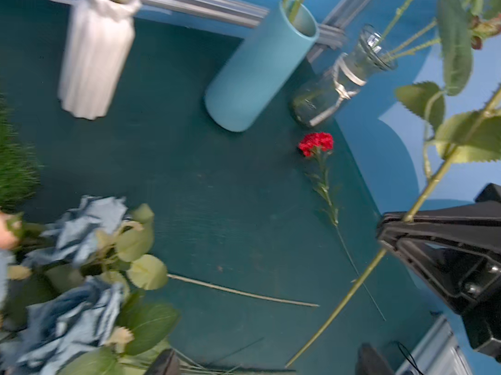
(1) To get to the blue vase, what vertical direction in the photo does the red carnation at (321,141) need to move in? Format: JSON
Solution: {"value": "up"}
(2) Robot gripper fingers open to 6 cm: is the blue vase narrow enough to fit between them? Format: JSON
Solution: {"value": false}
